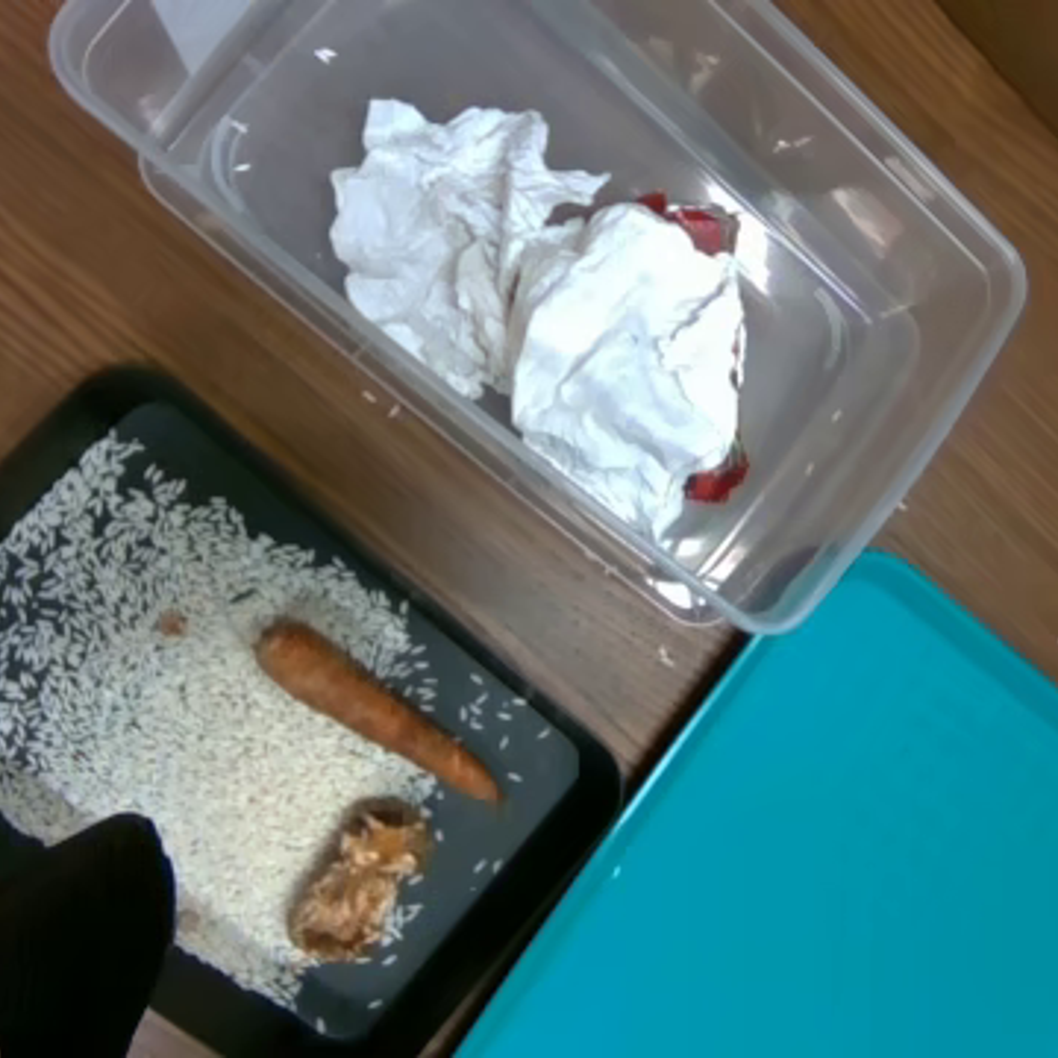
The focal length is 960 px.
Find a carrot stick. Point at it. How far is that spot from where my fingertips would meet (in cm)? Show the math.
Where the fingertips would meet: pixel (621, 871), depth ~ 9.5 cm
Carrot stick: pixel (310, 665), depth ~ 38.4 cm
Forward = object depth - fingertip depth = 38.4 - 9.5 = 28.9 cm
Right of the fingertips ~ -12.8 cm
Down from the fingertips ~ 2.0 cm
Straight-line distance = sqrt(forward**2 + right**2 + down**2) = sqrt(28.9**2 + (-12.8)**2 + 2.0**2) = 31.7 cm
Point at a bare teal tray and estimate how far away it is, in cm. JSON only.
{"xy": [818, 909], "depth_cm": 46.8}
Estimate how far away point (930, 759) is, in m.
0.481
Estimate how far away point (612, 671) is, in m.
0.442
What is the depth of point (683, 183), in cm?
44.4
